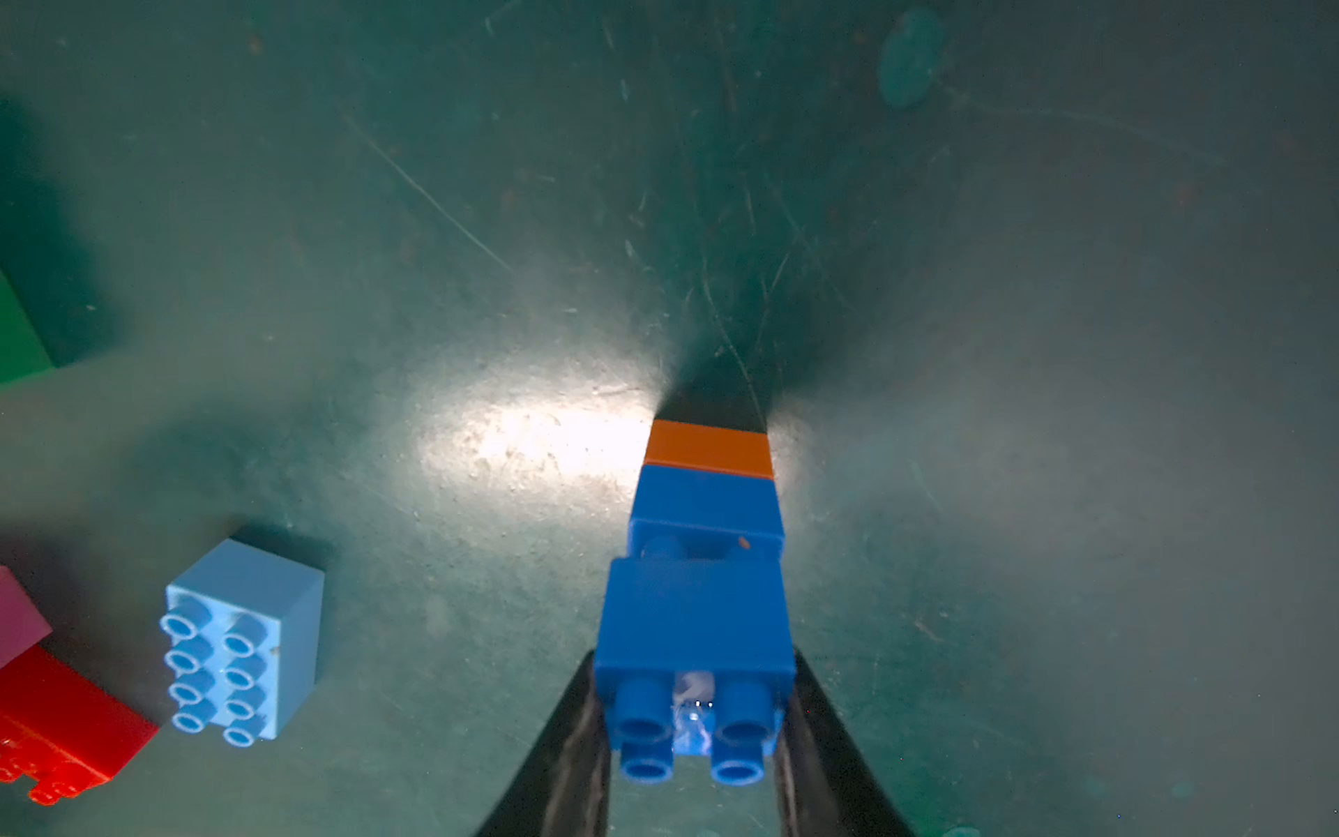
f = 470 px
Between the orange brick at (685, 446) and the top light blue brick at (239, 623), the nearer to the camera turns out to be the orange brick.
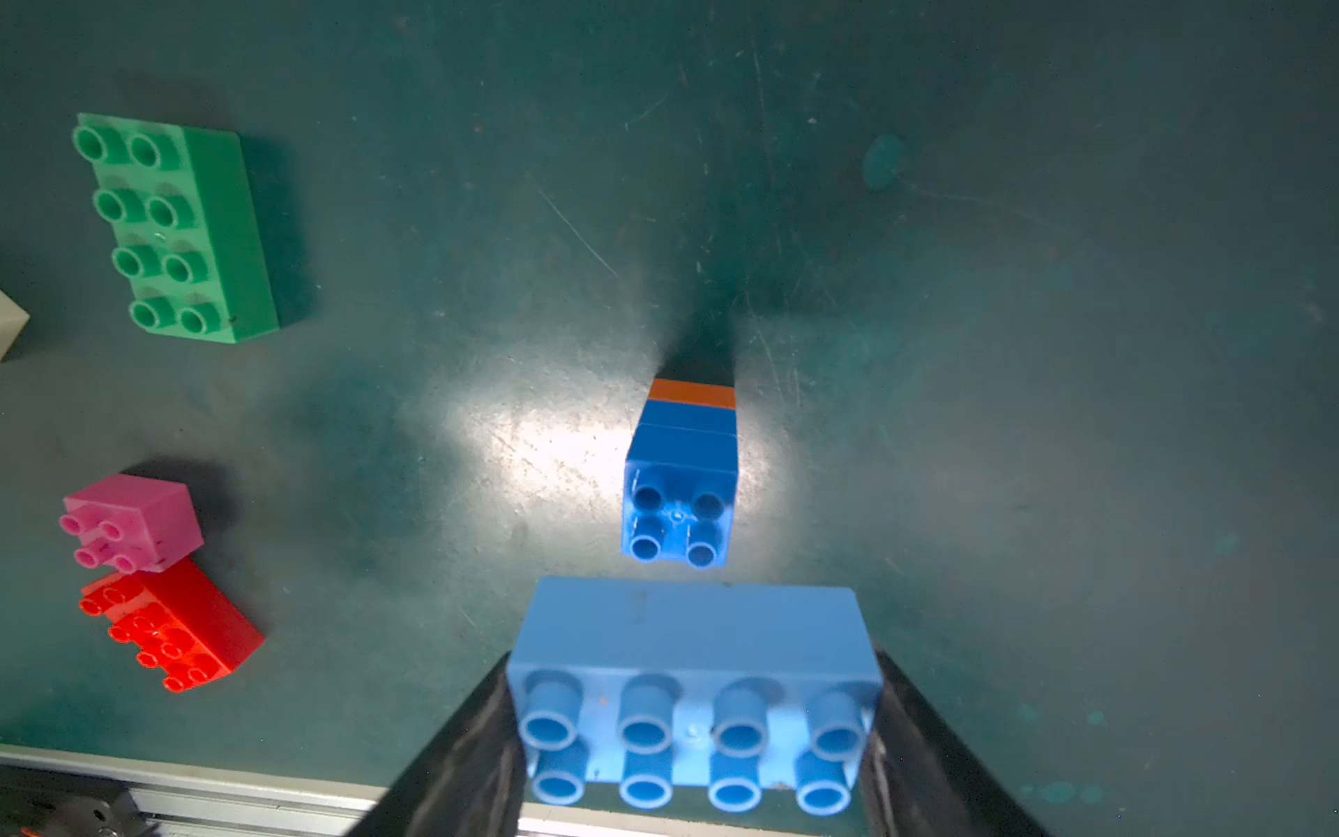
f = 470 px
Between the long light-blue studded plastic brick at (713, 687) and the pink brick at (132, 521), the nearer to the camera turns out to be the long light-blue studded plastic brick.
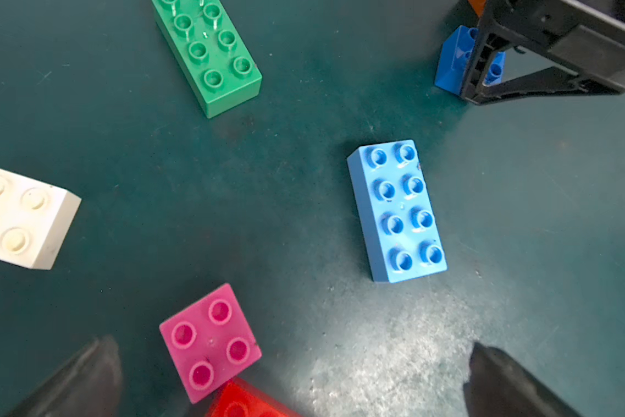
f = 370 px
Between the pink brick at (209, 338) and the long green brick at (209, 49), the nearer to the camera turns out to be the pink brick.
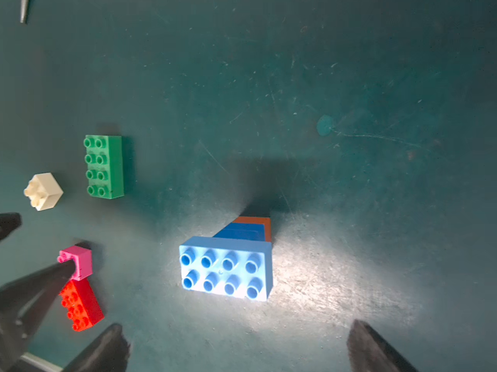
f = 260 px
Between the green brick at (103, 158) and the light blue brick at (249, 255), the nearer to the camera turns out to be the light blue brick.
